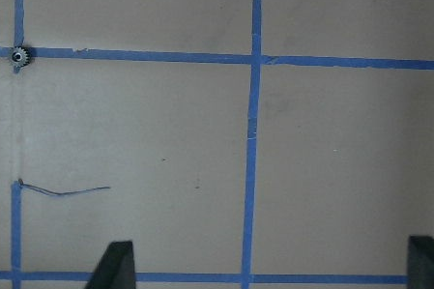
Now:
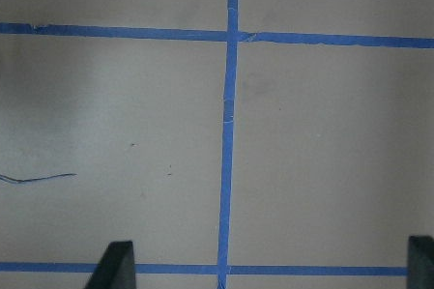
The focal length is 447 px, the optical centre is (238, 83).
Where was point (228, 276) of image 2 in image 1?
[251, 285]
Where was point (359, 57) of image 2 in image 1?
[371, 78]
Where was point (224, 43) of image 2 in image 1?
[249, 66]
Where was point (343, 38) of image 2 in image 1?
[357, 61]
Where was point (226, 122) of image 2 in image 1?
[250, 138]
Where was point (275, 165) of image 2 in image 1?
[296, 179]
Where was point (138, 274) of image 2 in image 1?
[166, 283]
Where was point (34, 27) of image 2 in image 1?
[75, 52]
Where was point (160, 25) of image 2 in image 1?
[190, 50]
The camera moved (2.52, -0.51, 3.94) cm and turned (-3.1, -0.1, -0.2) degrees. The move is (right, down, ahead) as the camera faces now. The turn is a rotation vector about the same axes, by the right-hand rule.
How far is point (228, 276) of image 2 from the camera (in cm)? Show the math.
In image 1: (251, 285)
Lens distortion: small
Corrected for the turn = (251, 285) rotated by (3.1, 0.1, 0.2) degrees = (251, 257)
Parallax in x = 251 - 228 = 23 px
Pixels from centre = 251 - 238 = 13 px
Depth = (focal length × move right - pixels from centre × move ahead) / parallax = (447 × 2.52 - 13 × 3.94) / 23 = (1126.44 - 51.22) / 23 = 1075.22 / 23 = 46.7 cm
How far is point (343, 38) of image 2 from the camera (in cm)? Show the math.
In image 1: (357, 61)
Lens distortion: small
Corrected for the turn = (357, 61) rotated by (3.1, 0.1, 0.2) degrees = (358, 37)
Parallax in x = 358 - 343 = 15 px
Pixels from centre = 358 - 238 = 120 px
Depth = (focal length × move right - pixels from centre × move ahead) / parallax = (447 × 2.52 - 120 × 3.94) / 15 = (1126.44 - 472.8) / 15 = 653.64 / 15 = 43.6 cm
